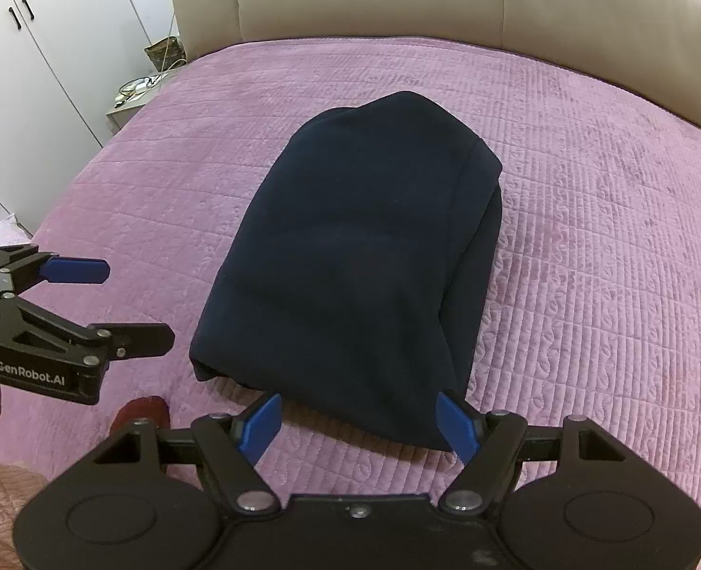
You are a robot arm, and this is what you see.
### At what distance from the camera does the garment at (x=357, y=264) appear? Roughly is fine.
Somewhere near 0.27 meters.

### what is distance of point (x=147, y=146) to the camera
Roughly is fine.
It's 0.63 meters away.

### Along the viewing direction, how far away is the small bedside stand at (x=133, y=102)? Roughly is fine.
Maybe 1.08 meters.

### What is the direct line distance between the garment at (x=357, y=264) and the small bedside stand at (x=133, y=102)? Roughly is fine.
It's about 1.38 meters.

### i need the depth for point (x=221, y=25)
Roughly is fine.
Around 0.77 meters.

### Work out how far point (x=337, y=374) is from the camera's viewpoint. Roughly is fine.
Depth: 0.25 meters.

